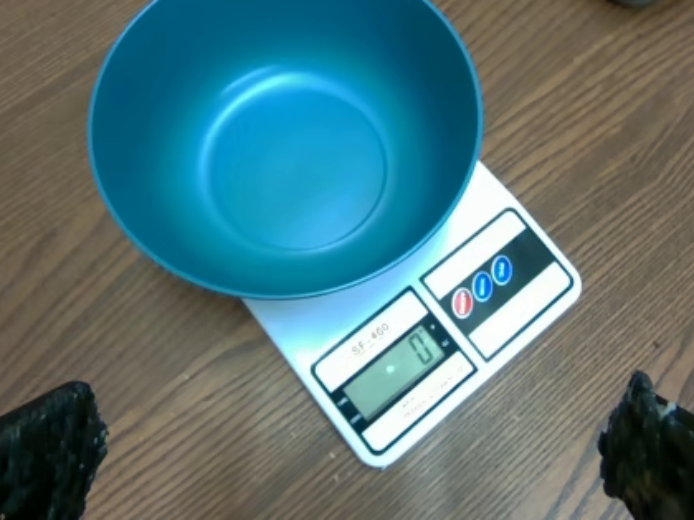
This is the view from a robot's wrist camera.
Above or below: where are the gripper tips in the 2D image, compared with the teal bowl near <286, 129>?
below
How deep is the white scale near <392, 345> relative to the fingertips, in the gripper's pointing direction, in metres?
0.149 m
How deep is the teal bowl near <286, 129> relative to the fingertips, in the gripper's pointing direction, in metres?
0.219 m
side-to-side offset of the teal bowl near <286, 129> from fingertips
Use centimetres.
4.2 cm to the left
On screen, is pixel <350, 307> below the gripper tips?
no
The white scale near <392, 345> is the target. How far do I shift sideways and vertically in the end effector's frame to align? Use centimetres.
1.5 cm to the right and 10.5 cm down
